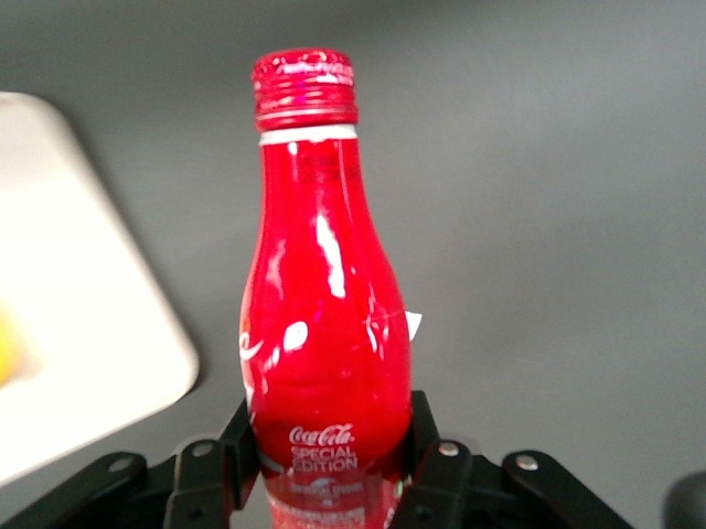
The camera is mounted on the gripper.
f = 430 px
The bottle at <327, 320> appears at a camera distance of 110 mm.
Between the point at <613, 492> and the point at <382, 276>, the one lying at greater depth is the point at <613, 492>.
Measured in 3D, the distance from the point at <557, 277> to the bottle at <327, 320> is 332 mm.
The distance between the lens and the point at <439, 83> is 349 mm.
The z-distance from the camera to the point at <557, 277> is 384 mm.
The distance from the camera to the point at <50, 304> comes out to 351 mm.
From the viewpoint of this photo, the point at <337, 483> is 118 mm away.
